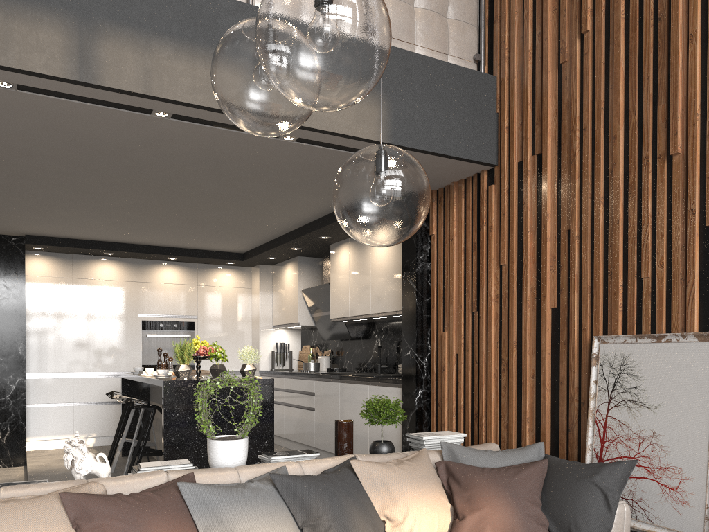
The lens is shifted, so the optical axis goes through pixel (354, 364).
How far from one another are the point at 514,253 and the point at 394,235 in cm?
278

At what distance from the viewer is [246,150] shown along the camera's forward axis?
152 inches

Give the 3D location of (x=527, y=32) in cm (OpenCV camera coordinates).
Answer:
(111, -212, 387)

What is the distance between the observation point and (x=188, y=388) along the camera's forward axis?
472 cm

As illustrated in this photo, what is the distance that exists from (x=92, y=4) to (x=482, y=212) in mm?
2631

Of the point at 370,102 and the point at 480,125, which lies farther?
the point at 480,125

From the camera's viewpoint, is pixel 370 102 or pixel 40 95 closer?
pixel 40 95

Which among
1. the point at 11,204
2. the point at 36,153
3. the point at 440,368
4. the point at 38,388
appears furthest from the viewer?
the point at 38,388

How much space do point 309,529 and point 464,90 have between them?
302 centimetres

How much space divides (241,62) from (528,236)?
299 cm

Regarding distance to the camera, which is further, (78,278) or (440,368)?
(78,278)

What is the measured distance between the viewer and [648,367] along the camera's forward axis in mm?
3114

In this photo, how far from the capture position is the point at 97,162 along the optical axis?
4.10m

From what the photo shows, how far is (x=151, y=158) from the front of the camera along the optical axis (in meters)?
4.01

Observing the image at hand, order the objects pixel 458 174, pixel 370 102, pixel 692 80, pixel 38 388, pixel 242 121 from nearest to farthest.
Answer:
pixel 242 121
pixel 692 80
pixel 370 102
pixel 458 174
pixel 38 388

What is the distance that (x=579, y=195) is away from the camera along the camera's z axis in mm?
3555

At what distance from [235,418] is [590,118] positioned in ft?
10.8

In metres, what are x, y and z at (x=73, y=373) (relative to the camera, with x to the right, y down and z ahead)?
(-3.33, 0.10, 7.20)

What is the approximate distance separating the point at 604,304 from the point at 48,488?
2.94 m

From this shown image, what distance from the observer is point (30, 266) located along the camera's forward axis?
6968 millimetres

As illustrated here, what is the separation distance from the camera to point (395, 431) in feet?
16.7

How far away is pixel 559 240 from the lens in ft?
12.1

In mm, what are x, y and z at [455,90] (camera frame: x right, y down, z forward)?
(664, -1794, 3965)
